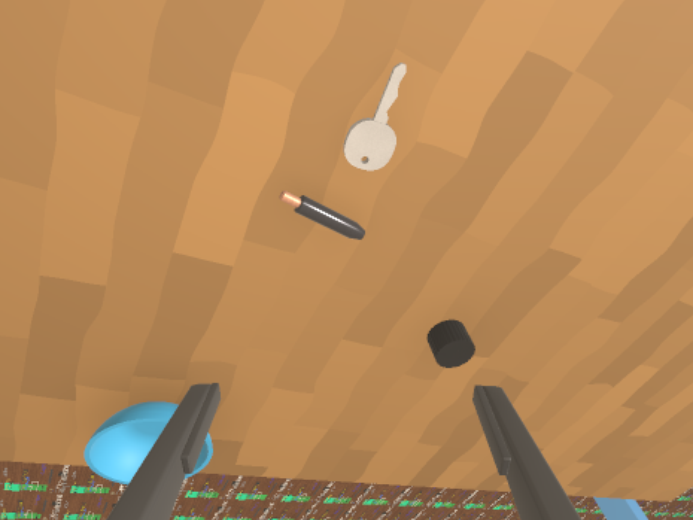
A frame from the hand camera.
> What distance is the bowl @ (133,441) from the camera at, in centimetres? No need to be exact. Write numbers in words.
thirty-three centimetres
> between the key @ (374,130) and the cap @ (450,343) which is further from camera
the cap
> dist the bowl @ (133,441) to the cap @ (450,343), in centimetres? No need to be exact. Write numbers in words.
twenty-four centimetres
> Work out how far the plug @ (324,215) is from the camera's viewpoint. Report lengths in centimetres. No need to be exact. Write numbers in words.
twenty-four centimetres
> How far from the camera would you say pixel (295,108) is, in centimetres? No need to be exact. Write numbers in words.
twenty-one centimetres
